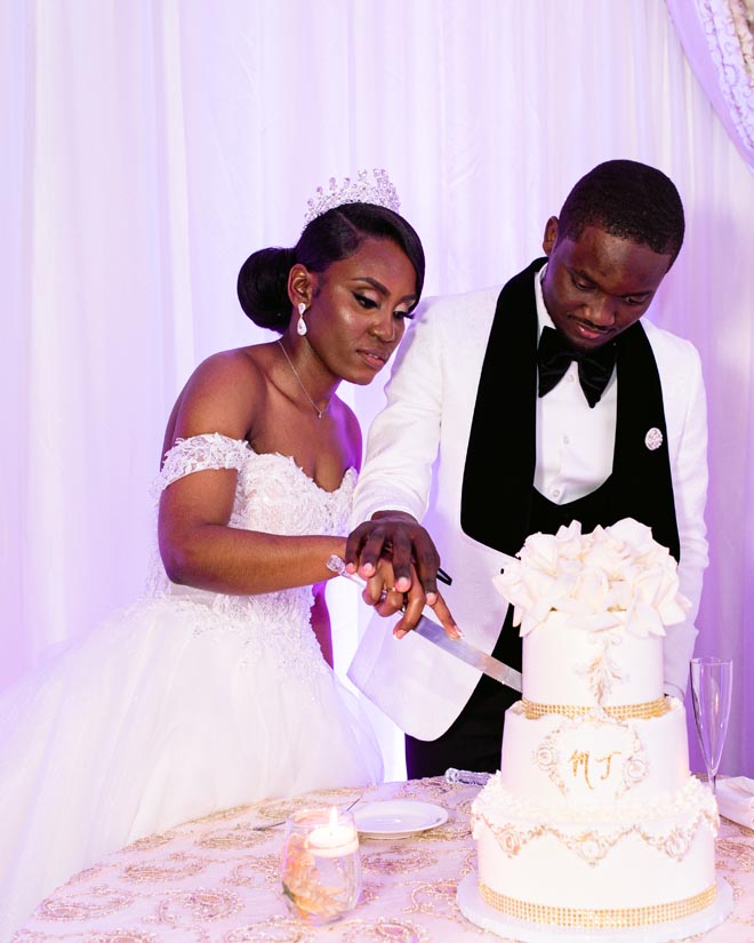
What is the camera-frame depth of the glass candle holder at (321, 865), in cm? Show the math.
Edges: (321, 808), (321, 924)
Physical size parallel to the image plane ≈ 13.8 cm
Apparent size = 924 − 808 = 116 px
Focal length ≈ 1150 px
Distance = focal length × physical size / apparent size = 1150 × 13.8 / 116 = 136.8 cm
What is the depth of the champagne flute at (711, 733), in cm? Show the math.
Edges: (714, 658), (714, 793)
Physical size parallel to the image plane ≈ 20.0 cm
Apparent size = 793 − 658 = 135 px
Distance = focal length × physical size / apparent size = 1150 × 20.0 / 135 = 170.4 cm
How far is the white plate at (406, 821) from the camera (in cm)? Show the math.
Edges: (354, 820), (448, 815)
Physical size parallel to the image plane ≈ 14.5 cm
Apparent size = √((448 − 354)² + (820 − 815)²) = 94 px
Distance = focal length × physical size / apparent size = 1150 × 14.5 / 94 = 177.4 cm
